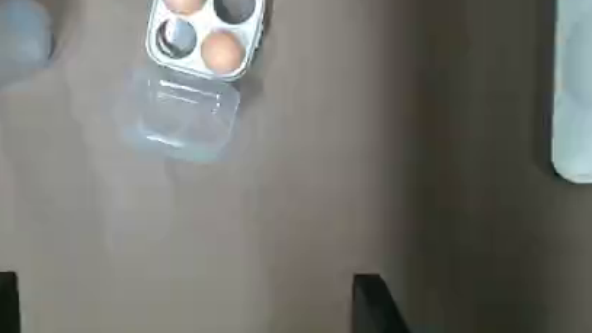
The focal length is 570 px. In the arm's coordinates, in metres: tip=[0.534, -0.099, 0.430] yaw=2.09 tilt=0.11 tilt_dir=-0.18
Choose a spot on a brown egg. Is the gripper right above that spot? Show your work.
Brown egg: at (221, 48)
Where the gripper would land: (247, 64)
Error right in the picture ≈ -0.024 m
Error up in the picture ≈ 0.016 m
Picture right, in the arm's axes = (cos(yaw), sin(yaw)) = (cos(2.09), sin(2.09)) = (-0.496, 0.868)
Picture up, in the arm's axes = (-sin(yaw), cos(yaw)) = (-0.868, -0.496)
Move = error right × picture right + error up × picture up = -0.024 × (-0.496, 0.868) + 0.016 × (-0.868, -0.496) = (-0.002, -0.029) m
Goal = tip + move = (0.534, -0.099) + (-0.002, -0.029) = (0.532, -0.128) m
Distance to move = √((-0.002)² + (-0.029)²) = 0.029 m
Lined up (within 0.02 m)? 0.029 ≥ 0.02, so no
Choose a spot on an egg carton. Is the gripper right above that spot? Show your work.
Egg carton: at (232, 10)
Where the gripper would land: (247, 64)
Error right in the picture ≈ -0.016 m
Error up in the picture ≈ 0.050 m
Picture right, in the arm's axes = (cos(yaw), sin(yaw)) = (cos(2.09), sin(2.09)) = (-0.496, 0.868)
Picture up, in the arm's axes = (-sin(yaw), cos(yaw)) = (-0.868, -0.496)
Move = error right × picture right + error up × picture up = -0.016 × (-0.496, 0.868) + 0.050 × (-0.868, -0.496) = (-0.035, -0.039) m
Goal = tip + move = (0.534, -0.099) + (-0.035, -0.039) = (0.499, -0.138) m
Distance to move = √((-0.035)² + (-0.039)²) = 0.052 m
Lined up (within 0.02 m)? 0.052 ≥ 0.02, so no
